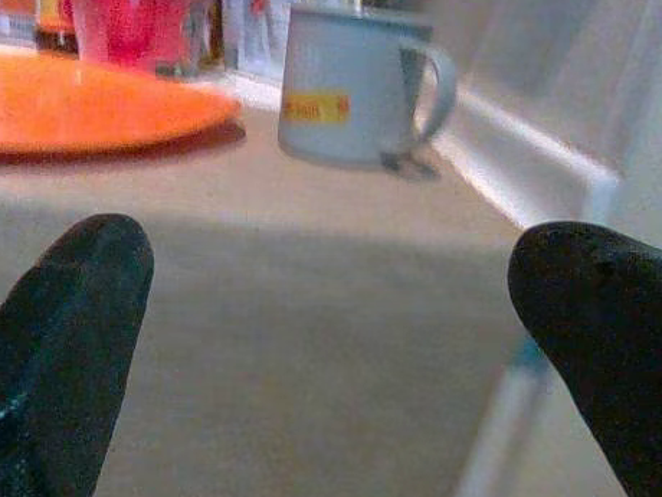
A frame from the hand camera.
How far off is the point at 553,167 from whoever took this picture (m)?
Answer: About 0.268 m.
Estimate how far from the lens the point at 383,38 is. Report lengths in m.
Answer: Its depth is about 0.286 m.
Compute the depth of the grey mug at 351,84 in camera coordinates. Report lengths in m.
Answer: The grey mug at 351,84 sits about 0.296 m away.
Check if the point at 599,442 is closer to camera than the point at 528,448.
Answer: Yes
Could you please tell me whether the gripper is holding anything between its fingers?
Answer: No, there is nothing held between the gripper's fingers.
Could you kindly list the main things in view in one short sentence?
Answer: In view are a pale grey mug with a yellow and red label, an orange plate, a pinkish-red object behind it, and two dark gripper fingers.
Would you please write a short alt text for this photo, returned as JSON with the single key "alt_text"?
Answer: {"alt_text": "A slightly blurry view between two dark gripper fingers of a pale mug and an orange plate on a beige surface."}
